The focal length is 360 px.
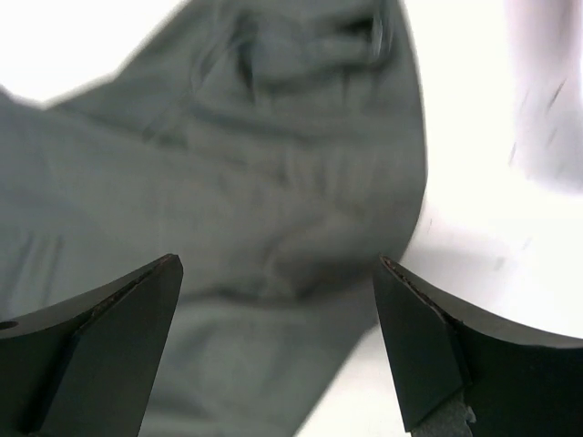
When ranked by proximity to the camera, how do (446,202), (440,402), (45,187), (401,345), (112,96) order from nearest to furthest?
(440,402) → (401,345) → (446,202) → (112,96) → (45,187)

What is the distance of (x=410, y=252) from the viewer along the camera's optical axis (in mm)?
249

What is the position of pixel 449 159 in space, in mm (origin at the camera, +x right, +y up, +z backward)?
(104, 42, -233)

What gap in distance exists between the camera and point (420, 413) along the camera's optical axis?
97 millimetres

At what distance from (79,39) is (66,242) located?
0.170 metres

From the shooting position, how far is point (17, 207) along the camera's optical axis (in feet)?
1.057

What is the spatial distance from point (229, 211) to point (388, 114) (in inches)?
5.31

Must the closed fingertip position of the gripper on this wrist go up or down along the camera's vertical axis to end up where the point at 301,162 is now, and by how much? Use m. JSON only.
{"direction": "up", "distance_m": 0.061}

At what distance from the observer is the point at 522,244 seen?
9.07 inches

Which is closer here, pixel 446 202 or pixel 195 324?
pixel 446 202

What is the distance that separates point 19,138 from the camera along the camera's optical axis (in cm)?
31.4

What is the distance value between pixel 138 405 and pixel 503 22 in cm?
27.1

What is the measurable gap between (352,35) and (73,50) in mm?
225

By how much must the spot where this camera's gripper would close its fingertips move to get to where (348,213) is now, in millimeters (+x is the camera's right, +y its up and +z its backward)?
(46, 24, -103)

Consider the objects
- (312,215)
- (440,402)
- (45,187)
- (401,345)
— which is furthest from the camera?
(45,187)

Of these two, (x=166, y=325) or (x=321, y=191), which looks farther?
(x=321, y=191)

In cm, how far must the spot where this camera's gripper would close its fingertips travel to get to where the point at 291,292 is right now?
12.8

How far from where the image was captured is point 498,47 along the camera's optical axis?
8.51 inches

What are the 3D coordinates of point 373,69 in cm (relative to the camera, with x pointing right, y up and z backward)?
(5.4, 10.2, -23.5)

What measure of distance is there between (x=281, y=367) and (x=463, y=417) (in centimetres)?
23.0

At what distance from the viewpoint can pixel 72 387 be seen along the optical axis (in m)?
0.076

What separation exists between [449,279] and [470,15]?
17.0 centimetres

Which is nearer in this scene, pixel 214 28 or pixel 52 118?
pixel 214 28

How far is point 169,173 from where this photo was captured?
0.281m

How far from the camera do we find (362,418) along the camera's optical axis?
278mm

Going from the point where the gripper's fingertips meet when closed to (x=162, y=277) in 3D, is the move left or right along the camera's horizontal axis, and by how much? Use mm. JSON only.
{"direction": "left", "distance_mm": 40}

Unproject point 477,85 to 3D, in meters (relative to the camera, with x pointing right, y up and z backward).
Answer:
(0.117, 0.087, -0.222)
